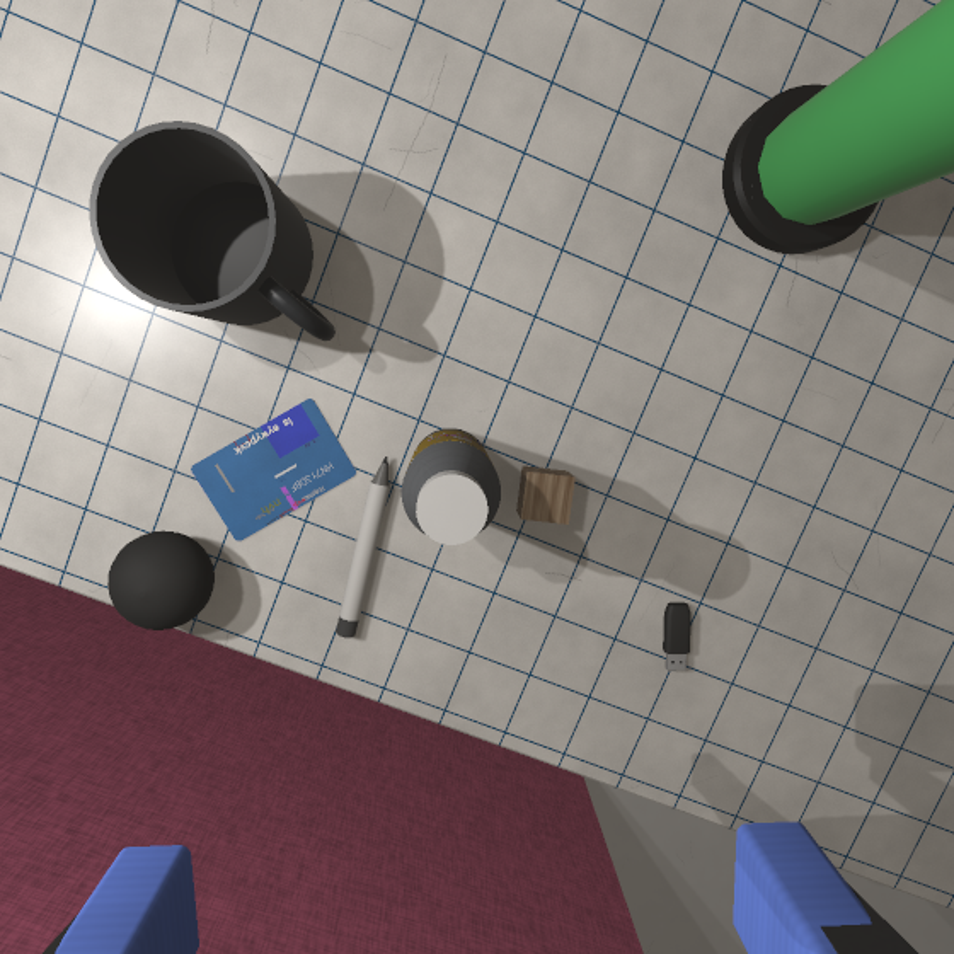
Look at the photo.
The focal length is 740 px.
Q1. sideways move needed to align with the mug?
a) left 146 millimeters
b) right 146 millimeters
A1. a)

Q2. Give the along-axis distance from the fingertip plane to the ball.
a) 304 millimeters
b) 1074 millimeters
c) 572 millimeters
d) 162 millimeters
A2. a)

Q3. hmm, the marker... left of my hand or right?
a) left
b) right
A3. a)

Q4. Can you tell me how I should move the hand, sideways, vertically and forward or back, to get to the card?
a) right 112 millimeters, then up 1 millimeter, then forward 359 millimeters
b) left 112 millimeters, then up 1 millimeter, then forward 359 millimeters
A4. b)

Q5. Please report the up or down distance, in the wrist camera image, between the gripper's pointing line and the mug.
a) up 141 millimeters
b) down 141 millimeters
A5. a)

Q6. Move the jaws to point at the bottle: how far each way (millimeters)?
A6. left 3 millimeters, then up 13 millimeters

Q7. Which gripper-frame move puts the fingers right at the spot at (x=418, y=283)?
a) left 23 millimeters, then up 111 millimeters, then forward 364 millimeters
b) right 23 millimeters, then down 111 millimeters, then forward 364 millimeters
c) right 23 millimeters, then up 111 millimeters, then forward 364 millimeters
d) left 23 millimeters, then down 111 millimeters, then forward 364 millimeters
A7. a)

